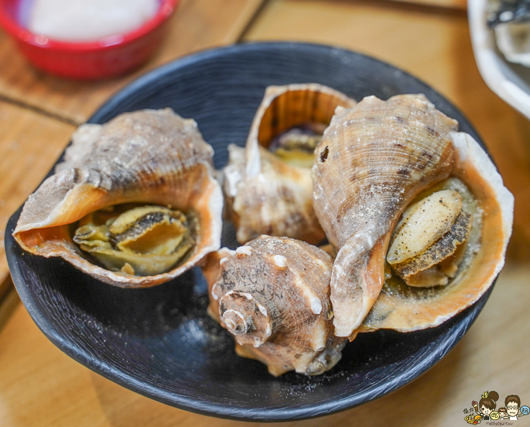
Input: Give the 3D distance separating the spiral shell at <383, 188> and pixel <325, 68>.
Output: 11.3 cm
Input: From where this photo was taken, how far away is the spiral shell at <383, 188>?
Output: 25.5 cm
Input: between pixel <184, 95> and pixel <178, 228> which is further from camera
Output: pixel <184, 95>
